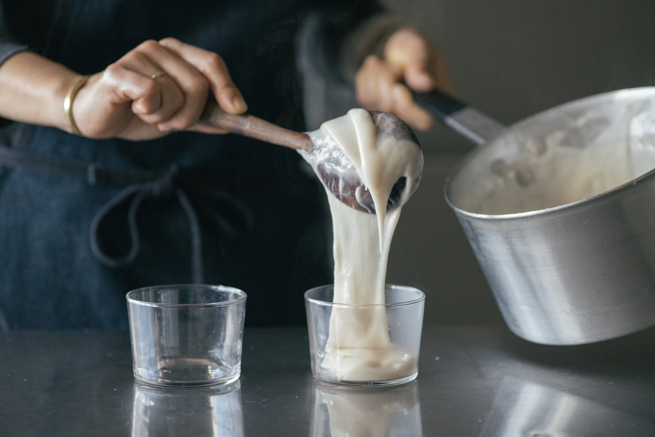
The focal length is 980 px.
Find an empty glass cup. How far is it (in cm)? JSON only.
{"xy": [186, 333], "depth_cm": 68.3}
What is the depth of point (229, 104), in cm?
74.8
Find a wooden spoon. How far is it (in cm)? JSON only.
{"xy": [306, 144], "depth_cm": 71.5}
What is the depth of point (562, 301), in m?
0.696
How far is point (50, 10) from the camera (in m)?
0.927
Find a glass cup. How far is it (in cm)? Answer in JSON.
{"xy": [364, 336], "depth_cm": 69.3}
